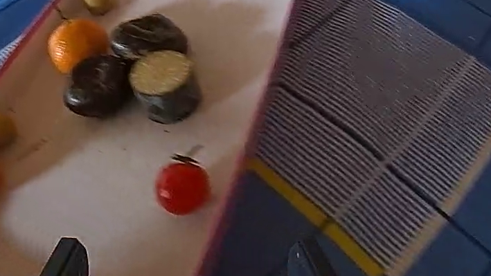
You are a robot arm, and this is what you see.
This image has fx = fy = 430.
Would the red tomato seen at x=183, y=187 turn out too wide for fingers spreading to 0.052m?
Nope
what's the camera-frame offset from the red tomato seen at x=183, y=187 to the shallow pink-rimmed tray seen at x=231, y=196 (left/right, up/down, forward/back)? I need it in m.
right: 0.021, down: 0.002, back: 0.012
